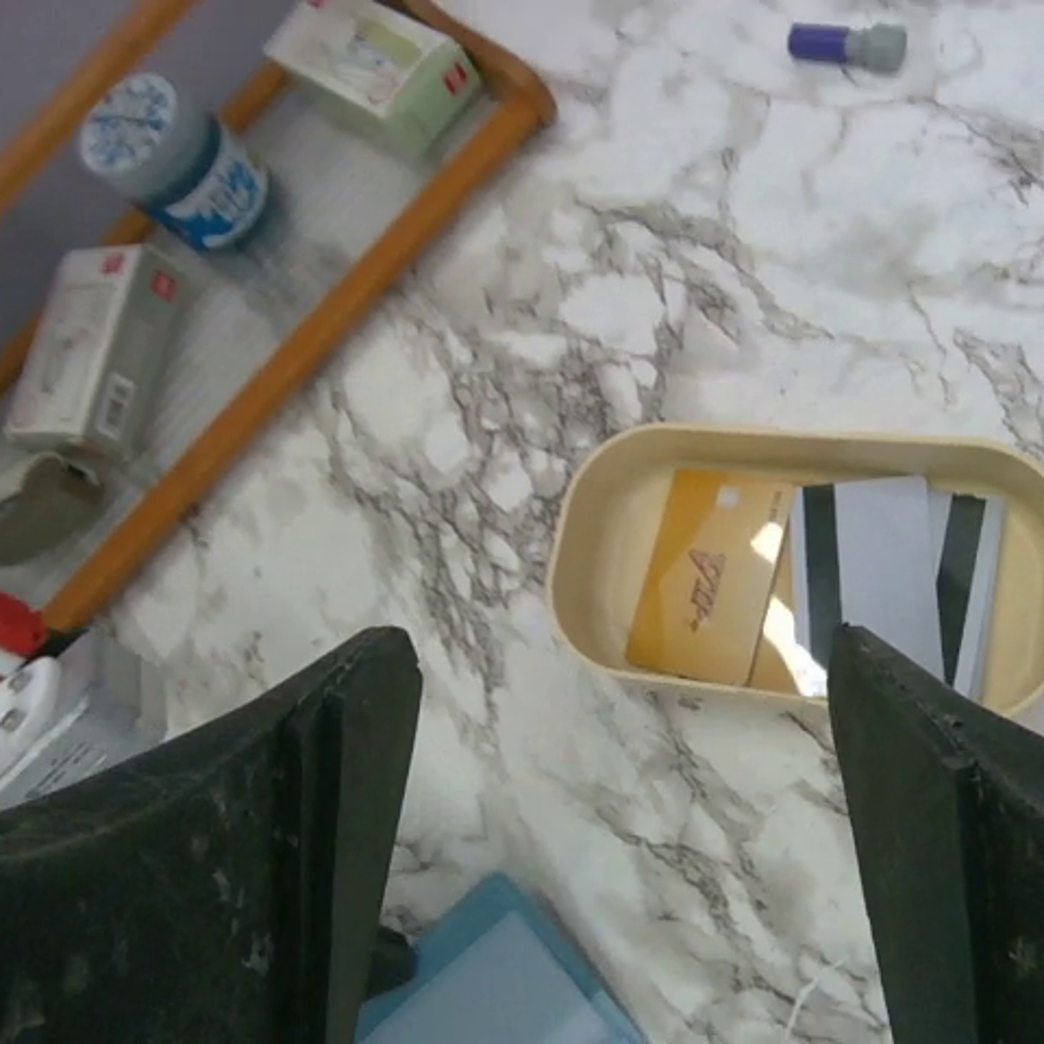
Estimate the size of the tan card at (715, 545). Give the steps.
Real span ≈ 8.5 cm
Edges: (684, 675), (733, 475)
Span in the image = √((733 - 684)² + (675 - 475)²) = 206 px
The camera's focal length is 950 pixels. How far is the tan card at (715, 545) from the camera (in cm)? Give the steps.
Distance = focal length × real span / span in the image = 950 × 8.5 / 206 = 39.2 cm
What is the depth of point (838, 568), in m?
0.367
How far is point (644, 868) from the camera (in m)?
0.366
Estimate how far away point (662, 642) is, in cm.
38.2
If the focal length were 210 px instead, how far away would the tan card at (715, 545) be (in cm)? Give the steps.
Distance = focal length × real span / span in the image = 210 × 8.5 / 206 = 8.7 cm
